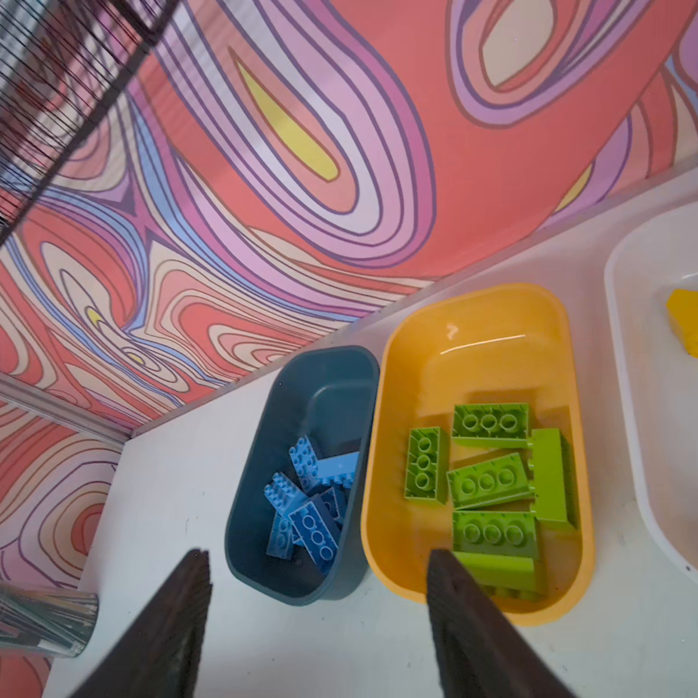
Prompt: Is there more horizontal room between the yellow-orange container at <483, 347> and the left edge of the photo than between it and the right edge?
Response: yes

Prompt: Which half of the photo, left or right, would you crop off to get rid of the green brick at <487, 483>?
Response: right

